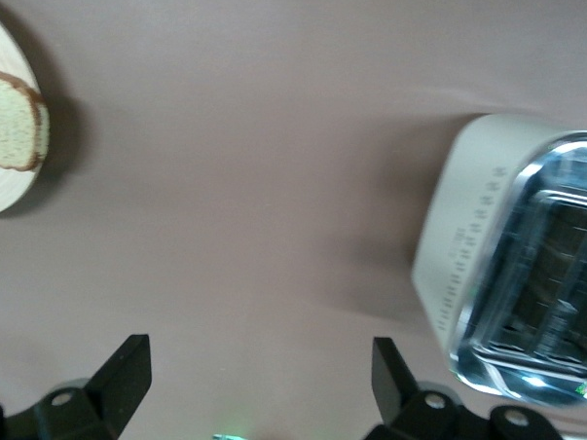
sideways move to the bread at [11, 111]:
left by 30 centimeters
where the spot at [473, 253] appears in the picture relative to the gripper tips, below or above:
above
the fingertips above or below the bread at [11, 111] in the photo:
below
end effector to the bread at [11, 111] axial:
28 centimeters
